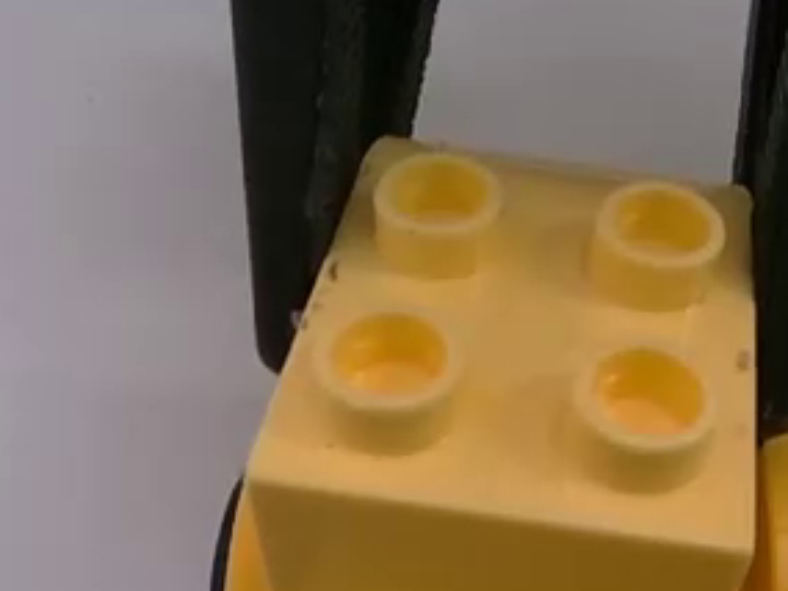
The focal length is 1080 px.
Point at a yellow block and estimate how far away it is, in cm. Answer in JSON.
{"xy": [504, 454], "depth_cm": 7.0}
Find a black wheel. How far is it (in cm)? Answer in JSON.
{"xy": [222, 556], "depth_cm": 9.5}
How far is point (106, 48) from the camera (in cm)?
19.0
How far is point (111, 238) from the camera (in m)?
0.157
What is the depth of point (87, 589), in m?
0.119
